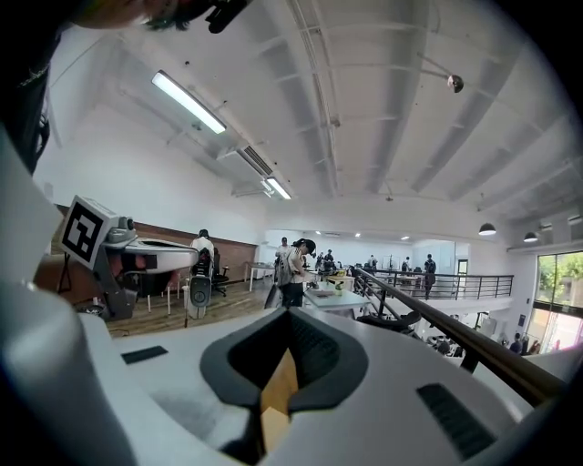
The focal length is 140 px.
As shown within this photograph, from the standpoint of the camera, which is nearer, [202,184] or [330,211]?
[202,184]

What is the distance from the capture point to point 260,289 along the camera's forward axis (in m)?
3.815

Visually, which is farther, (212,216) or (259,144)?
(212,216)

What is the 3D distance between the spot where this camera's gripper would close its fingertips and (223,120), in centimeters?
252.7

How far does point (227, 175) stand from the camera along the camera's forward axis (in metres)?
3.103

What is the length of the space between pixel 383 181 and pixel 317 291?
3.032m

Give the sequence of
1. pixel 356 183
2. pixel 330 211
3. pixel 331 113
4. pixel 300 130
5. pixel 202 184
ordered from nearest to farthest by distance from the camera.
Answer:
pixel 331 113, pixel 300 130, pixel 202 184, pixel 356 183, pixel 330 211

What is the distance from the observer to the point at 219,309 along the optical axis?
7.108 ft

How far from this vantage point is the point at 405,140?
5.292 ft

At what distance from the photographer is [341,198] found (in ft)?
13.063

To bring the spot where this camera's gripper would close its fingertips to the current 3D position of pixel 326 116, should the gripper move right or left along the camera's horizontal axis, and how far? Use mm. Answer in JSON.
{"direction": "right", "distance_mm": 487}

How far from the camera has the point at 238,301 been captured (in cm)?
269.9

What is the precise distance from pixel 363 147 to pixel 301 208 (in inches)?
103.72

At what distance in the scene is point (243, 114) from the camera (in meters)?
1.621

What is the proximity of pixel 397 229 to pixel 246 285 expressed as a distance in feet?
15.423

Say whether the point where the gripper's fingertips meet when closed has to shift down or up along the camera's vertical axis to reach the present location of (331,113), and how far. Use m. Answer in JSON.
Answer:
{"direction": "up", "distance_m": 1.834}

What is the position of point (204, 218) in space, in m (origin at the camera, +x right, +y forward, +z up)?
(-1.988, 2.831, 0.415)

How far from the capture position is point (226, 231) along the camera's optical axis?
11.364 ft

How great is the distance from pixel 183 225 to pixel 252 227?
2230 millimetres

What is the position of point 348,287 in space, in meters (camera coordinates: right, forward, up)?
(1.443, 3.251, -1.277)

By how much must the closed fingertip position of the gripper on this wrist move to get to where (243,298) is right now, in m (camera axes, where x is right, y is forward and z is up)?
(-1.093, 2.811, -1.371)

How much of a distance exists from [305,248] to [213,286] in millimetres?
2652

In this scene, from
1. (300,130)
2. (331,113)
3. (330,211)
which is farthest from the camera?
(330,211)

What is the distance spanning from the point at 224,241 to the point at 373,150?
13.256 feet

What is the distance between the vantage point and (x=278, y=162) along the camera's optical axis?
9.343 ft

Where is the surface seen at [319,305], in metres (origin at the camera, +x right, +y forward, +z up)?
(0.288, 1.339, -0.714)

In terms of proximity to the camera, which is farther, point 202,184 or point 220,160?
point 202,184
